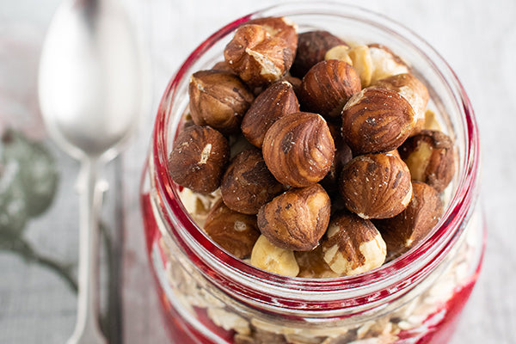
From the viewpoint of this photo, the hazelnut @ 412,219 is 0.203 m away.
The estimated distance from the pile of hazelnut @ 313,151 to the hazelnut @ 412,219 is 0.028 m.
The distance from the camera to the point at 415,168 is 0.215 m.
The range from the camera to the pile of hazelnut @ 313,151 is 0.193 m.
